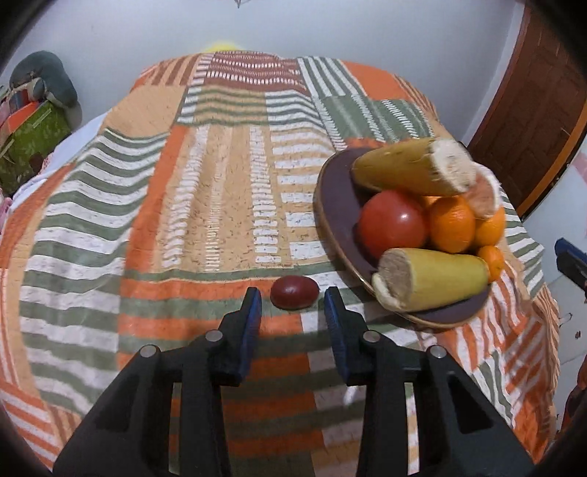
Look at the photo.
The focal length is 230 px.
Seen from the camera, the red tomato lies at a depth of 4.9 in.
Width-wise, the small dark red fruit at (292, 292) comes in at 0.8 in.
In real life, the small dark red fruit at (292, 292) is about 1.1 in long.
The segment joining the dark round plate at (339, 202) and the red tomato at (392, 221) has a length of 1.9 in.
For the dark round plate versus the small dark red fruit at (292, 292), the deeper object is the dark round plate.
